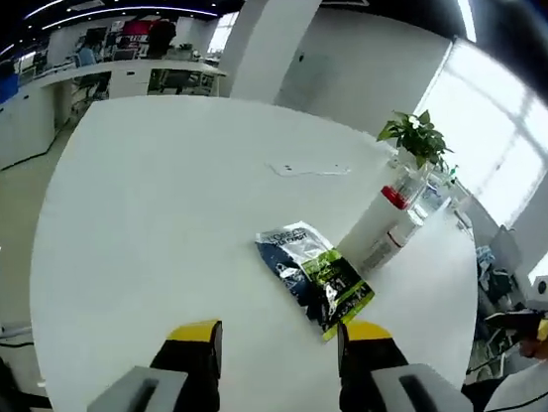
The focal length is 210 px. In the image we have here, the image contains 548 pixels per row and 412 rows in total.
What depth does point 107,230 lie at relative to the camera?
19.8cm

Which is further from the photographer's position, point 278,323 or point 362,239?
point 362,239

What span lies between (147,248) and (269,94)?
2733 millimetres

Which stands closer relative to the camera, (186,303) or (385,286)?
(186,303)

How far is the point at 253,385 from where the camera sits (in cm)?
13.6

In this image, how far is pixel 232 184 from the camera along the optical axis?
351 millimetres

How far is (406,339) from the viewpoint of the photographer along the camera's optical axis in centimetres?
21.7

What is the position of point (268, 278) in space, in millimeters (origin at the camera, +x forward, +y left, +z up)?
(235, 7, -84)

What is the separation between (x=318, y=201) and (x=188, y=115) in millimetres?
448

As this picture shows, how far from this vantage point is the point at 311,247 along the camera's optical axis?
0.284 metres

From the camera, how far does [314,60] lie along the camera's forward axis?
8.504ft

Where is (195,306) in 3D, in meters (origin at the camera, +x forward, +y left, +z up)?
(0.180, 0.078, -0.097)

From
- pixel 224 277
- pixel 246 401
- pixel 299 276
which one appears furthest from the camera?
pixel 299 276

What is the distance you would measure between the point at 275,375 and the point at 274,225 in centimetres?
20.3

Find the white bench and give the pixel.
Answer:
[168, 232]

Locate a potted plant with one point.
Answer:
[416,138]

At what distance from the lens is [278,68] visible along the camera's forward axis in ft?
7.389

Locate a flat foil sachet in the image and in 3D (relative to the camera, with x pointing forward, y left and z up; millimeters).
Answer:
(314, 275), at (246, -50, -85)

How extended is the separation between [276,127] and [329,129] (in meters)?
0.431

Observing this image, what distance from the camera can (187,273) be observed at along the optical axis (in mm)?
204

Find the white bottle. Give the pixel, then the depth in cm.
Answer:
(379, 230), 24.5 cm
